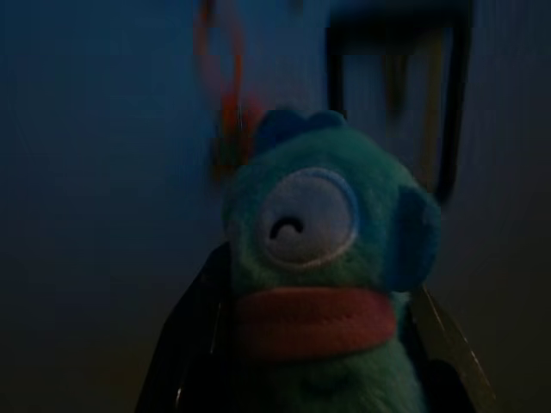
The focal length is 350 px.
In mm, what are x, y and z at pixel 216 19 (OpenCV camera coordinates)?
(-27, -87, 158)

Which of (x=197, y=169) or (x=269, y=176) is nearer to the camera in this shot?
(x=269, y=176)

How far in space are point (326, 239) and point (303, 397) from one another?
30 millimetres

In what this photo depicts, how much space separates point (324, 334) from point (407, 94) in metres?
0.158

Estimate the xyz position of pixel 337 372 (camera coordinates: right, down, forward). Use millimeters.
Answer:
(11, 31, 64)

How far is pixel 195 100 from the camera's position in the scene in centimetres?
16.9

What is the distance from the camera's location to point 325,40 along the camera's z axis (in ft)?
0.553

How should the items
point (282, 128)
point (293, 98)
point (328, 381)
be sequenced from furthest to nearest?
point (293, 98), point (282, 128), point (328, 381)

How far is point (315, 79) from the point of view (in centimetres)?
17.5

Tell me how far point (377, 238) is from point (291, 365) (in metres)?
0.030

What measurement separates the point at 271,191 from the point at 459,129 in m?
0.165

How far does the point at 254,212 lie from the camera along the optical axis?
0.080m

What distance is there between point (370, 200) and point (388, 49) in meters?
0.134

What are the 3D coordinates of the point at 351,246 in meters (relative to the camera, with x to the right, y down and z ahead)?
(0.016, 0.008, 0.071)

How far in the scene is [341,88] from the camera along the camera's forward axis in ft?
0.584

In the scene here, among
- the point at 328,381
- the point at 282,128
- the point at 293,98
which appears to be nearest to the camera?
the point at 328,381

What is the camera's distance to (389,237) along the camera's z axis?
0.071 m

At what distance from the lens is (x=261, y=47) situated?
165 mm

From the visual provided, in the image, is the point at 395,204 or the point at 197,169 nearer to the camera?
the point at 395,204

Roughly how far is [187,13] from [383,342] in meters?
0.158

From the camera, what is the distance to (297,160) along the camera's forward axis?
80 mm

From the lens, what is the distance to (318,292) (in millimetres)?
69

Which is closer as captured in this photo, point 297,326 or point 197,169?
point 297,326
